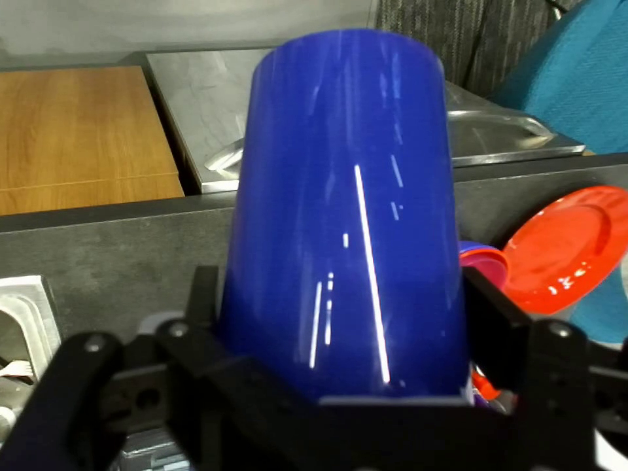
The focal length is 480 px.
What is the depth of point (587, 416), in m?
0.084
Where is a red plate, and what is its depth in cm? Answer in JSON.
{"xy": [564, 250], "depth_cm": 72.7}
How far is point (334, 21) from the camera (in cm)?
134.2
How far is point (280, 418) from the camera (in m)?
0.083
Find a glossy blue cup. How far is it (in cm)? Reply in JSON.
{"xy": [343, 301], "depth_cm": 12.1}
